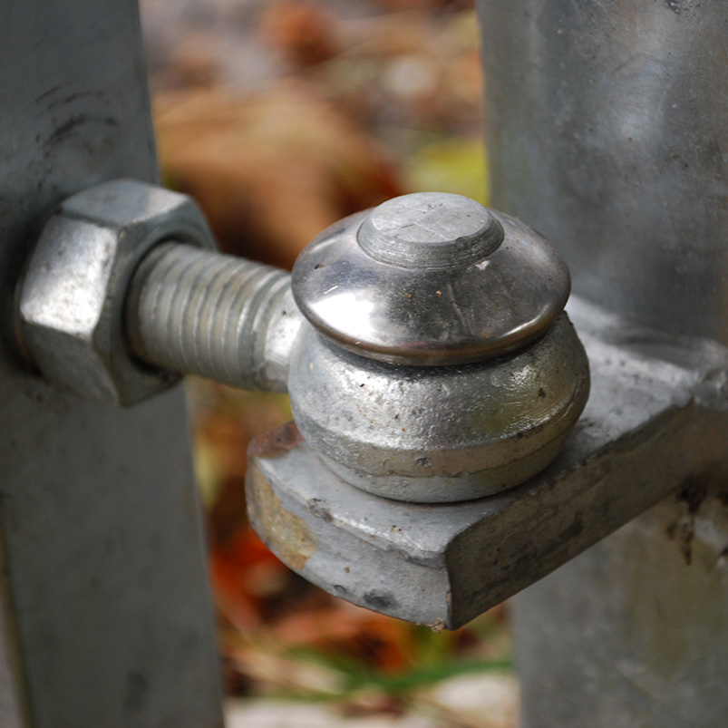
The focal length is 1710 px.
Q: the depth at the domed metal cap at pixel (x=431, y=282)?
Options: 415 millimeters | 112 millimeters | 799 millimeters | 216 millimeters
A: 216 millimeters
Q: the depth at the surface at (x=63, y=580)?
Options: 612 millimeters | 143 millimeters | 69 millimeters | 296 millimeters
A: 296 millimeters
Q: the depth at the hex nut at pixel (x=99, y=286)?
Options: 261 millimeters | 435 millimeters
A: 261 millimeters
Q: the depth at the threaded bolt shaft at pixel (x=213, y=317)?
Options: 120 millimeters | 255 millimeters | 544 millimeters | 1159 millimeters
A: 255 millimeters
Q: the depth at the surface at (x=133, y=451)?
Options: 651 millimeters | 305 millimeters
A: 305 millimeters
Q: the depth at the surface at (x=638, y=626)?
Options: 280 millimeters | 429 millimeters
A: 280 millimeters
